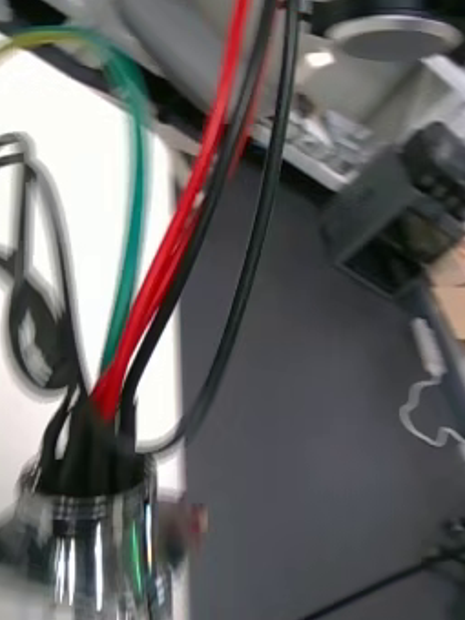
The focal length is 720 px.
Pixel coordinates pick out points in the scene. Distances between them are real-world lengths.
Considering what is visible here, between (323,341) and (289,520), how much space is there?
80.9cm

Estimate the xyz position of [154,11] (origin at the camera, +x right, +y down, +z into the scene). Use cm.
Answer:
(-20.6, -79.1, 192.0)

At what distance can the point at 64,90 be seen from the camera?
85.3 cm

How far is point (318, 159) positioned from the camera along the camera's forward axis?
2.97 m

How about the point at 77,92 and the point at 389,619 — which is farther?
the point at 389,619

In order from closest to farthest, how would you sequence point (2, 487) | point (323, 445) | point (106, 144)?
point (2, 487) → point (106, 144) → point (323, 445)

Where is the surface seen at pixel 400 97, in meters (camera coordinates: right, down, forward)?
(0.752, -0.952, 3.184)

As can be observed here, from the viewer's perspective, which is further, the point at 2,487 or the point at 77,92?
the point at 77,92

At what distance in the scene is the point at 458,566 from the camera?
205.7 cm

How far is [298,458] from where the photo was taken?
6.224ft

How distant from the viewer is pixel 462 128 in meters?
2.87

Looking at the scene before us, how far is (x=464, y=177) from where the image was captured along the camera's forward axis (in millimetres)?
2697

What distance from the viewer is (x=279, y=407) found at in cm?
200.1

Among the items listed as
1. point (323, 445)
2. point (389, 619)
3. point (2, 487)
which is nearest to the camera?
point (2, 487)

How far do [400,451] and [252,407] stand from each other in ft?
2.05

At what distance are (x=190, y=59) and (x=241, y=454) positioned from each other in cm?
103.6

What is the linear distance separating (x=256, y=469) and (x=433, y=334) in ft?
4.55

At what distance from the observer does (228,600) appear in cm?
145.1

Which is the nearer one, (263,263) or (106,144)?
(106,144)

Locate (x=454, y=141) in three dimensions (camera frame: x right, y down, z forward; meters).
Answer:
(0.850, -0.645, 2.705)

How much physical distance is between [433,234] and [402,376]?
2.023 ft

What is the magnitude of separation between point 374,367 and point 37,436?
211.2 cm

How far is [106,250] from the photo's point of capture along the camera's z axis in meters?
0.71
